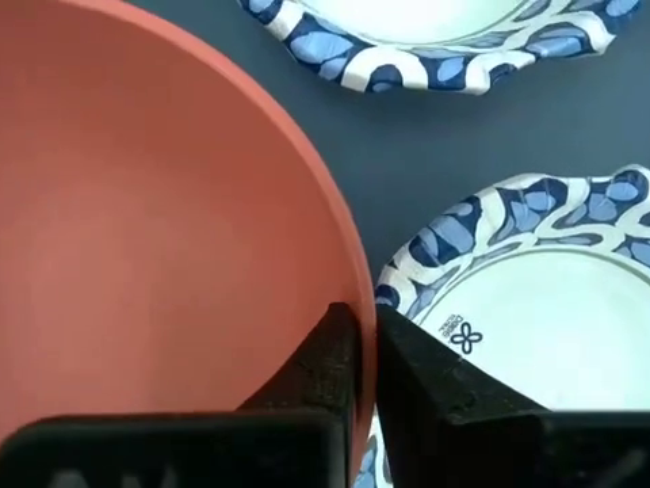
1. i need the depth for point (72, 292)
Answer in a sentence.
Its depth is about 13.7 centimeters.
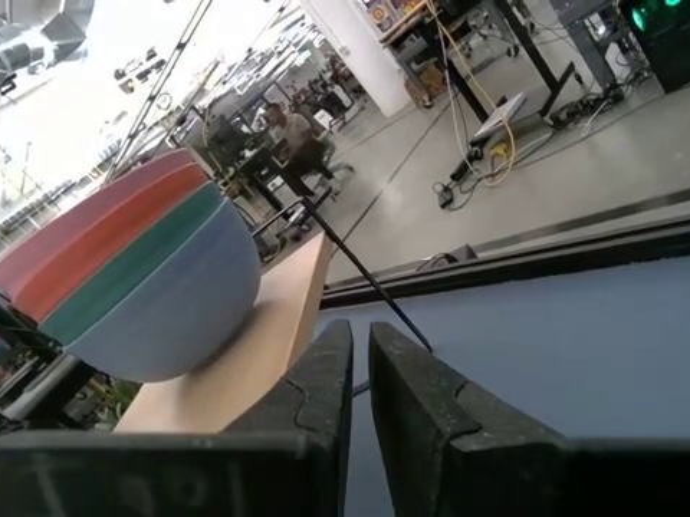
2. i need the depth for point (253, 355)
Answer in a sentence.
Its depth is about 26.8 centimeters.
